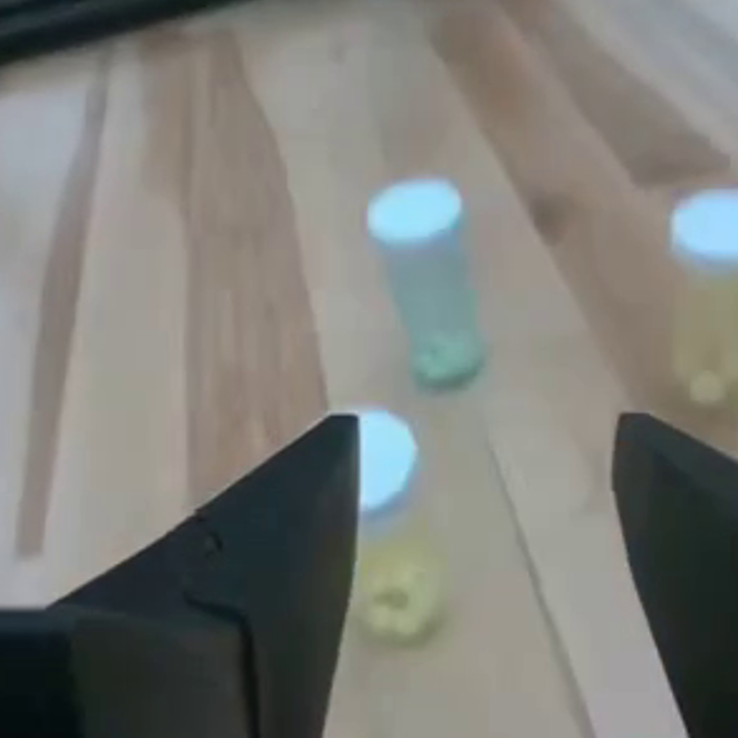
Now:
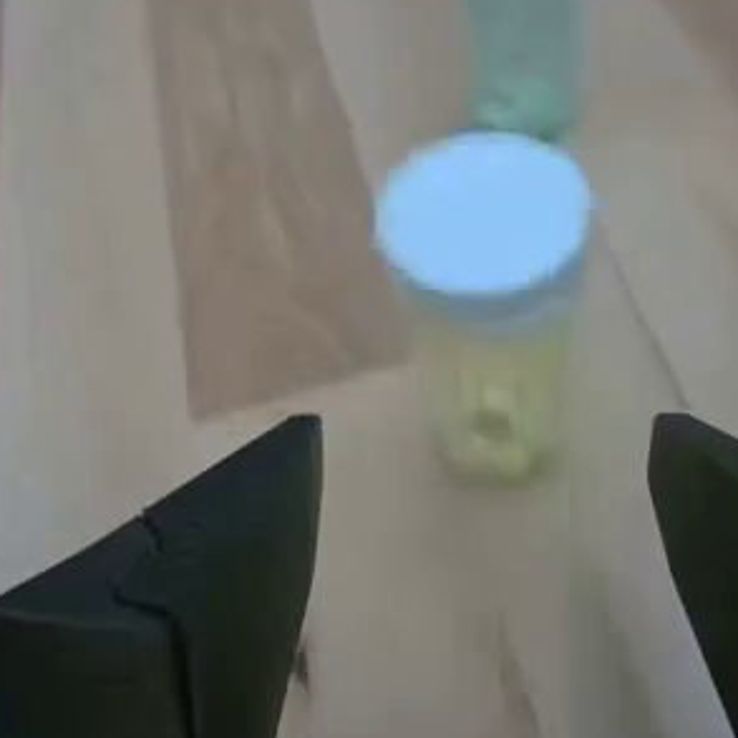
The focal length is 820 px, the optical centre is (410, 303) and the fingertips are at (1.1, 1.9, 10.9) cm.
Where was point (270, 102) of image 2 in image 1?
[266, 342]
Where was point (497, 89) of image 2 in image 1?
[428, 345]
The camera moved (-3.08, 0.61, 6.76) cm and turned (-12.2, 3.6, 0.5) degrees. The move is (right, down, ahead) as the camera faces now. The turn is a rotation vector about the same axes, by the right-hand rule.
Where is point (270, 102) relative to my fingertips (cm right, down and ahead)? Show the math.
In image 1: (266, 342)
Lens distortion: small
With the camera's turn undone = (266, 342) rotated by (12.2, -3.6, -0.5) degrees = (209, 167)
Shift in y = 167 - 102 = 65 px
Pixels from centre = 167 - 303 = -136 px
Depth = (focal length * move down - pixels from centre * move ahead) / shift = (820 * 0.61 - (-136) * 6.76) / 65 = (500.2 - (-919.36)) / 65 = 1419.56 / 65 = 21.8 cm
Right of the camera = (x - centre x) * depth / focal length = (270 - 410) * 21.8 / 820 = -3.7 cm
Down from the camera = (y - centre y) * depth / focal length = (102 - 303) * 21.8 / 820 = -5.3 cm
From the fingertips = (right, down, depth) - fingertips = (-3.7, -5.3, 21.8) - (1.1, 1.9, 10.9) = (-4.8, -7.2, 10.9) cm
Between the fingers? no
